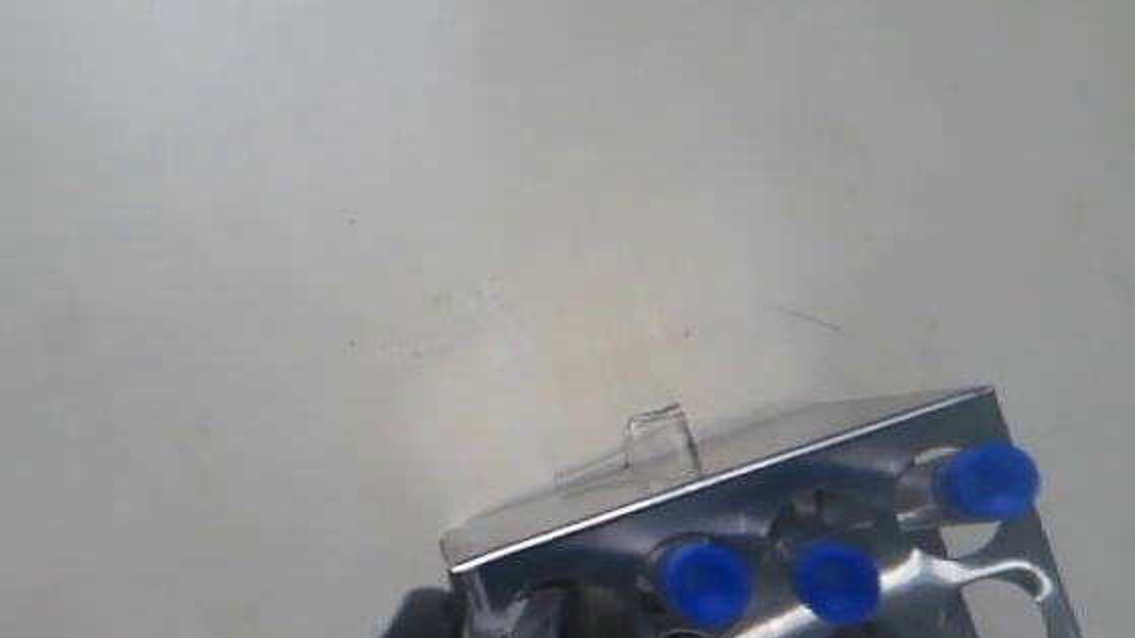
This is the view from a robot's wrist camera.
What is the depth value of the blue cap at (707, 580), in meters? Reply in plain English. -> From where the picture was taken, the blue cap at (707, 580) is about 0.150 meters away.
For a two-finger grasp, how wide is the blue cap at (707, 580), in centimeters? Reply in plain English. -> Width-wise, the blue cap at (707, 580) comes in at 1.3 centimeters.
